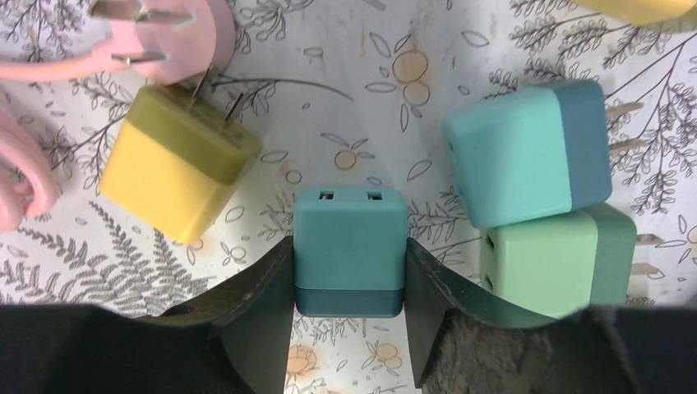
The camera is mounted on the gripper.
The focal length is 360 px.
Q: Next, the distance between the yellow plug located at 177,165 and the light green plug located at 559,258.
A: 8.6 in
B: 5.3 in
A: B
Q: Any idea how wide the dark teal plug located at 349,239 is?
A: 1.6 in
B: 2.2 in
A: A
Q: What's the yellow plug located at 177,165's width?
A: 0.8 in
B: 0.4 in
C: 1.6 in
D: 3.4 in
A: C
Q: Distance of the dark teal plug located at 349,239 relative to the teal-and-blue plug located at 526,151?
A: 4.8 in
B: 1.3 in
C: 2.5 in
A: C
